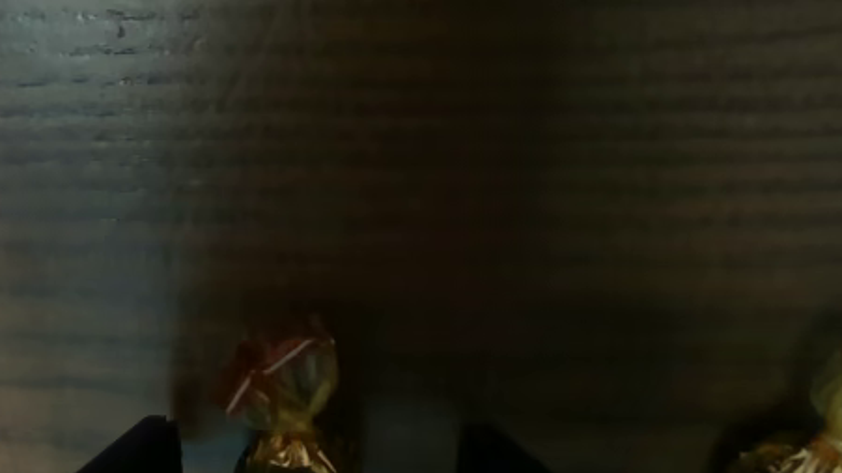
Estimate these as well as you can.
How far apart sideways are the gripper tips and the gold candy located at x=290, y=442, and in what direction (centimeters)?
0.6cm to the left

